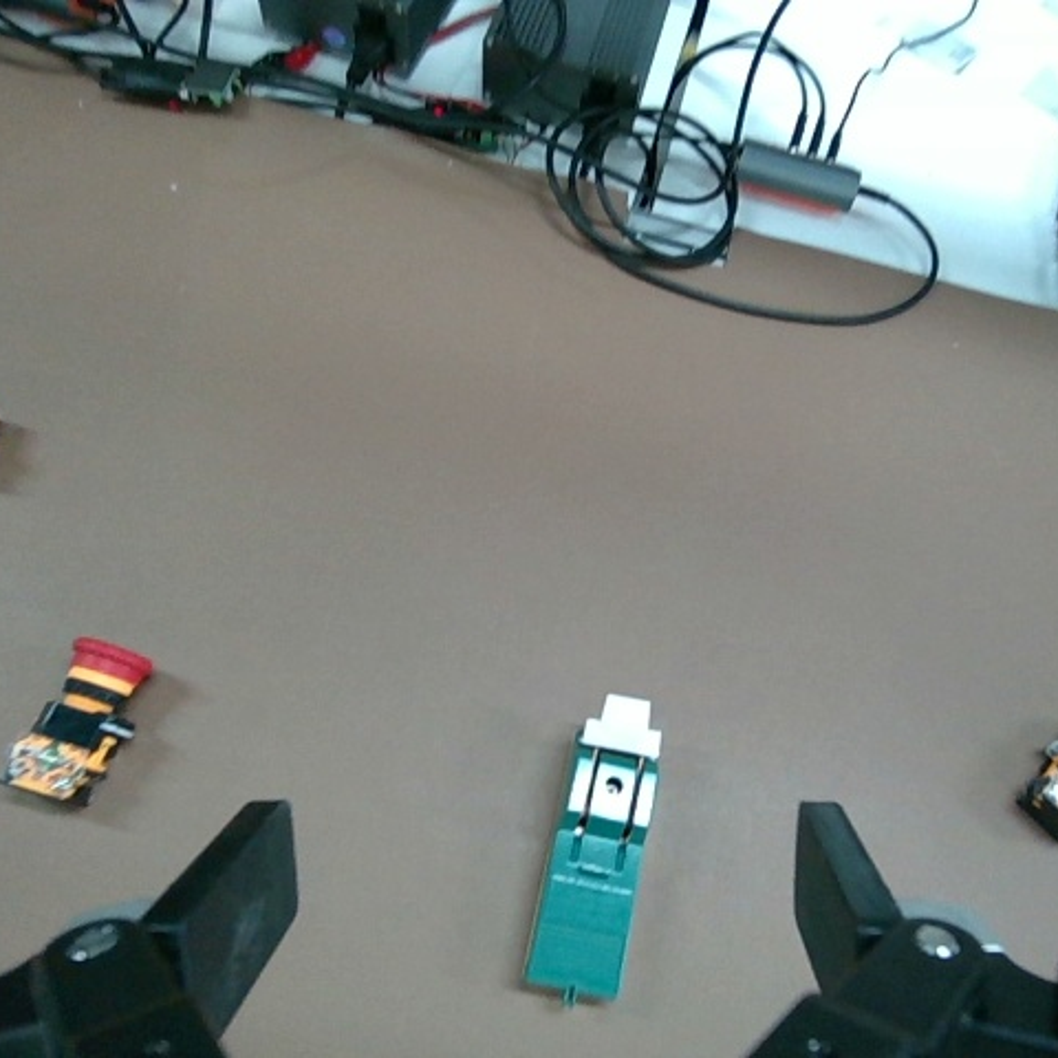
What's the physical length of the load switch at (600, 856)?
(1) 474 millimetres
(2) 209 millimetres
(3) 314 millimetres
(4) 138 millimetres
=> (4)
For my lab report, what is the width of the load switch at (600, 856)?
(1) 189 millimetres
(2) 90 millimetres
(3) 43 millimetres
=> (3)
What is the distance between the camera and the load switch at (600, 856)?
(1) 265 millimetres
(2) 404 millimetres
(3) 175 millimetres
(4) 115 millimetres
=> (2)
